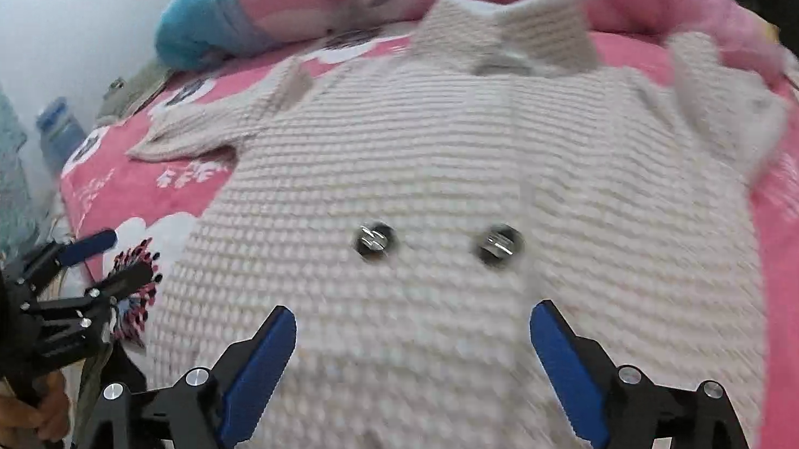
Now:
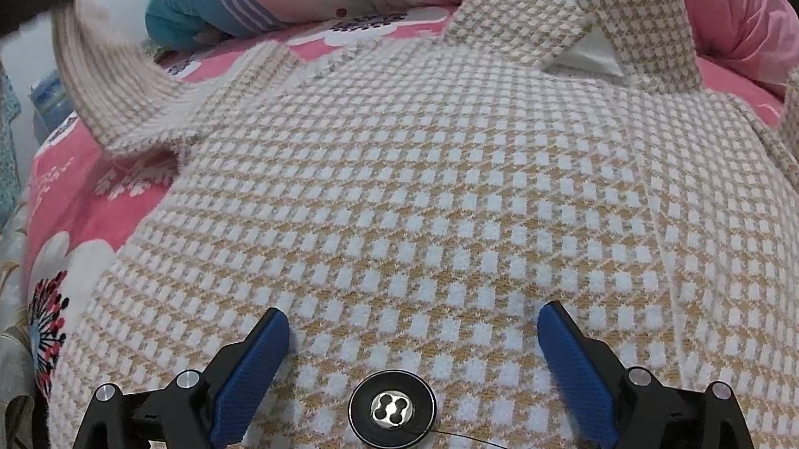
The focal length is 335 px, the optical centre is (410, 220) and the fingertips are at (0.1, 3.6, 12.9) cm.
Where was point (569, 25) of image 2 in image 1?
[492, 37]
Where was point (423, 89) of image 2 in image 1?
[393, 99]
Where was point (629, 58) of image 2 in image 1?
[536, 55]
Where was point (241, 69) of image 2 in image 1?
[263, 89]
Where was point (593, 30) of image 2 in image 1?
[510, 38]
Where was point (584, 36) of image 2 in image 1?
[503, 43]
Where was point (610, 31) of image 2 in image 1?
[521, 37]
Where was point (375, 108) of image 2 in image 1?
[361, 116]
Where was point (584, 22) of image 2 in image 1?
[502, 33]
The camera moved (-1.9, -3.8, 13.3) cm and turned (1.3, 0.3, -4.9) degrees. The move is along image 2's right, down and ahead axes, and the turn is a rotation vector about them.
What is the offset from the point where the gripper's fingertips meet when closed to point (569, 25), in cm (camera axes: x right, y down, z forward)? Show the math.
Same point in image 1: (492, 37)
Lens distortion: too large to triangulate
Estimated depth ≈ 22.3 cm
Right of the camera ≈ 13.4 cm
Down from the camera ≈ -16.5 cm
From the fingertips = (right, down, depth) - fingertips = (13.4, -16.5, 22.3) - (0.1, 3.6, 12.9) = (13.3, -20.1, 9.4) cm
If I closed now, would that point be between the fingertips? no
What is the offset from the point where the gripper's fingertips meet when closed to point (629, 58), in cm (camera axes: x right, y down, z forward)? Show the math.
Same point in image 1: (536, 55)
Lens distortion: too large to triangulate
Estimated depth ≈ 20.7 cm
Right of the camera ≈ 18.0 cm
Down from the camera ≈ -13.3 cm
From the fingertips = (right, down, depth) - fingertips = (18.0, -13.3, 20.7) - (0.1, 3.6, 12.9) = (17.9, -16.9, 7.8) cm
If I closed now, would that point be between the fingertips? no
